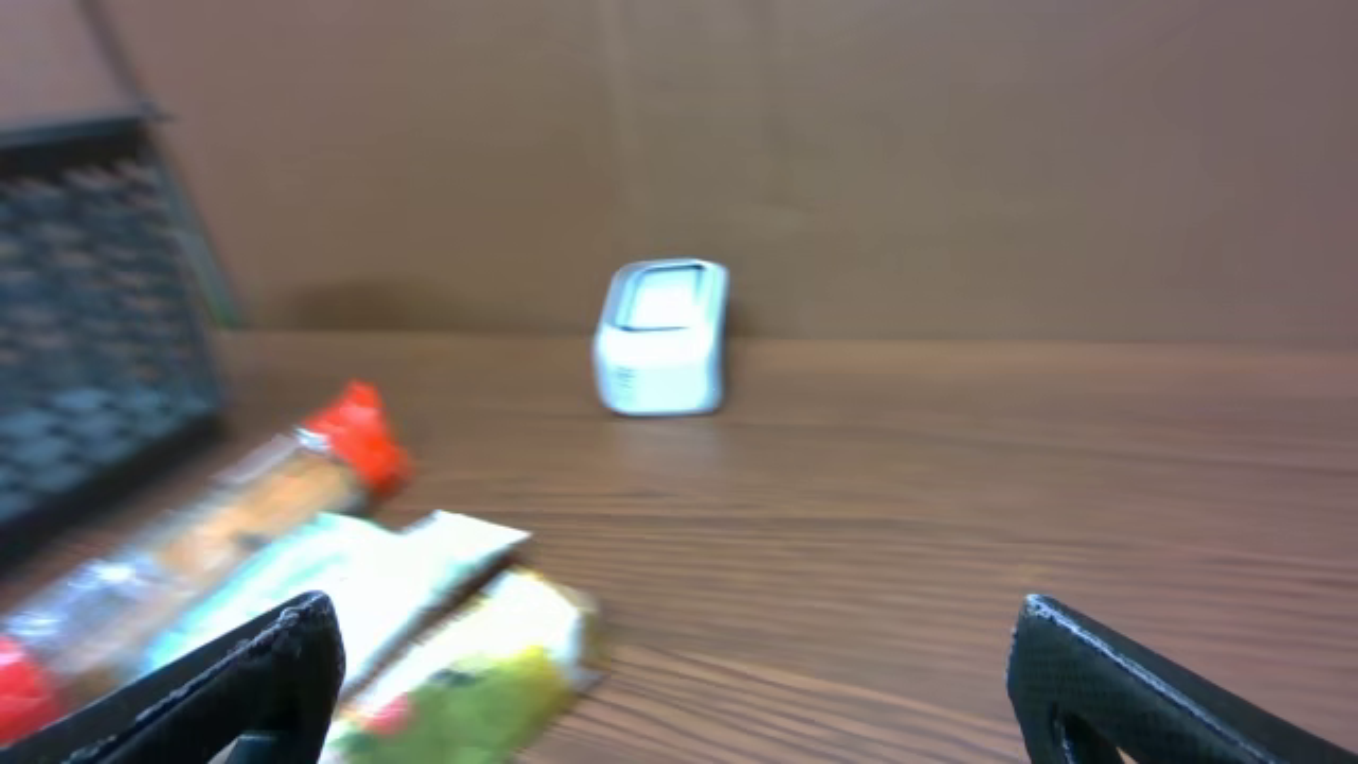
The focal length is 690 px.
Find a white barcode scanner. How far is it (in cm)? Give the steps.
Position in the image: (658, 338)
Endpoints: (595, 337), (720, 337)
Span in the image = 720 - 595 = 125 px
Actual span: about 10.1 cm
Depth = focal length * actual span / span in the image = 690 * 10.1 / 125 = 55.8 cm
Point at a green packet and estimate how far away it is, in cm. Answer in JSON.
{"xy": [497, 669], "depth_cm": 29.2}
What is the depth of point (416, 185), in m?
0.760
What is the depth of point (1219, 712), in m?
0.062
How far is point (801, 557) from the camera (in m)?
0.381
